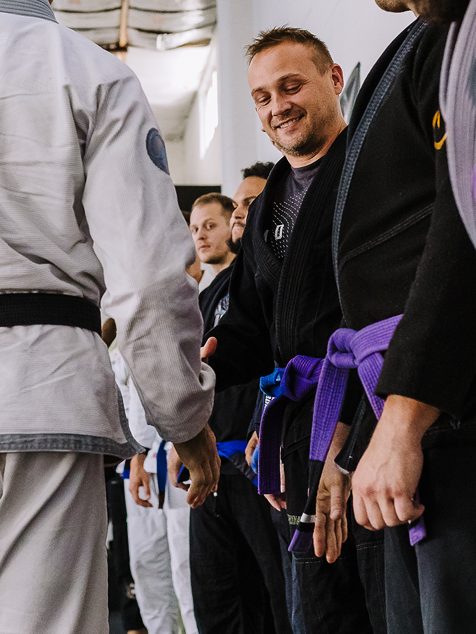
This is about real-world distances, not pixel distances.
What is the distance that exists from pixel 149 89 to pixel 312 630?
31.5 feet

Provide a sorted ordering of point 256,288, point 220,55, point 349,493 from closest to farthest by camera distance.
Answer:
point 349,493, point 256,288, point 220,55

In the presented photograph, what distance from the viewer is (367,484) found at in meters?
1.23

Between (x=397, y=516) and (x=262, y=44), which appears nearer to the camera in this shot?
(x=397, y=516)

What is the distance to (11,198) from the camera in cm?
149

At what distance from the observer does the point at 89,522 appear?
1.47m

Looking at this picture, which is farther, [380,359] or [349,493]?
[349,493]

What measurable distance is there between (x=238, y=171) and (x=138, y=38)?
285cm

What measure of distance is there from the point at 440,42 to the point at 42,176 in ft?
1.83

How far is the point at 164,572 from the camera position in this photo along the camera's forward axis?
484 centimetres

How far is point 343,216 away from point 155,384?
35cm

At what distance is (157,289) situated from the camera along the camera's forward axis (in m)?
1.49

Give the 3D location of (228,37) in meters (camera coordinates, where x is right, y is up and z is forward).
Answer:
(-0.07, 1.99, 7.75)

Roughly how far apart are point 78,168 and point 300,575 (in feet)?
3.24

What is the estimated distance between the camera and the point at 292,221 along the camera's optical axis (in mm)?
2291

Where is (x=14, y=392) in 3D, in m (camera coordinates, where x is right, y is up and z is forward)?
(-0.29, -0.10, 1.41)

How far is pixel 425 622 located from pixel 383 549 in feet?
1.48

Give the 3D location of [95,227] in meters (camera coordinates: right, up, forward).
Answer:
(-0.20, 0.12, 1.51)

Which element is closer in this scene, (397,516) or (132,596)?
(397,516)

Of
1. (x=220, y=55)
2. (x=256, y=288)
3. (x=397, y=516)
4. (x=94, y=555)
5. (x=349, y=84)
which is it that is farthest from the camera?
(x=220, y=55)

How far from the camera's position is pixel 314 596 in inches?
81.8

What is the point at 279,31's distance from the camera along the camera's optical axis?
7.88ft

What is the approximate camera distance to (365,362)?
1423 millimetres
